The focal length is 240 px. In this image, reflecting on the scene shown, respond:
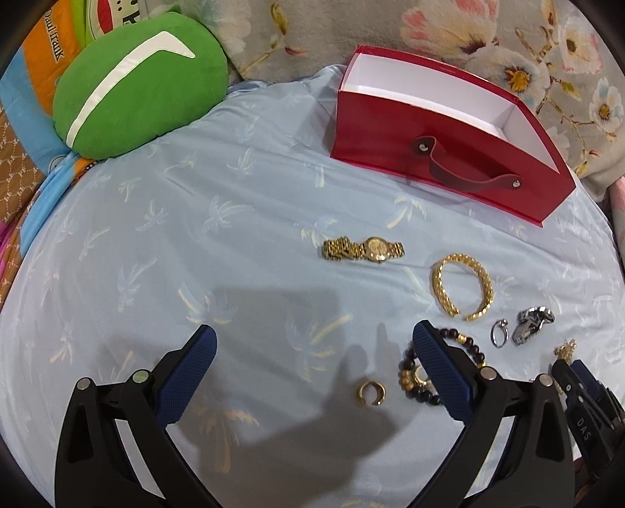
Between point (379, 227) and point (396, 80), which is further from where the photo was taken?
point (396, 80)

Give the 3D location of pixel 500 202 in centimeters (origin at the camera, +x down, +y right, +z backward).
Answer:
(-6.5, 23.9, -23.0)

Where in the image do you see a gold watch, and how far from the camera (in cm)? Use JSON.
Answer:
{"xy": [363, 249], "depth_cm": 18.5}

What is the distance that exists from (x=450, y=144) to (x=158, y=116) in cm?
42.3

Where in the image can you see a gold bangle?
(463,289)

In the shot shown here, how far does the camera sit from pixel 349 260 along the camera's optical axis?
182 millimetres

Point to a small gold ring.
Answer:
[371, 393]

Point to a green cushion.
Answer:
(137, 82)

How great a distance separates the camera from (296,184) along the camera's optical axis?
9.03 inches

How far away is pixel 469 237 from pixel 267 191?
202 mm

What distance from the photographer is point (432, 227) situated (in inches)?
7.92

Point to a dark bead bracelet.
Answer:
(410,375)

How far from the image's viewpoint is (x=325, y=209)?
0.690 ft

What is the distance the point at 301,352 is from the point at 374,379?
0.049m

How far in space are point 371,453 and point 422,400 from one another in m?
0.047

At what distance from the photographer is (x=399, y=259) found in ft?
0.603

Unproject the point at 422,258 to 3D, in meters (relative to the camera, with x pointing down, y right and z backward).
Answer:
(0.004, 0.091, -0.184)

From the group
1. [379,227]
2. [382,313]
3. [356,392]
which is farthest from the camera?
[379,227]

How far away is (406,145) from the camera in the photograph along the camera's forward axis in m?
0.219

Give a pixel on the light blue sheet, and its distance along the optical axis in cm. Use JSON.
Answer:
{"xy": [195, 235], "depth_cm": 19.1}

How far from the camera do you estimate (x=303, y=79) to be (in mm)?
387

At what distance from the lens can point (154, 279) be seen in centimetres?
16.5

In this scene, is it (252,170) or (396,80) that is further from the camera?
(396,80)
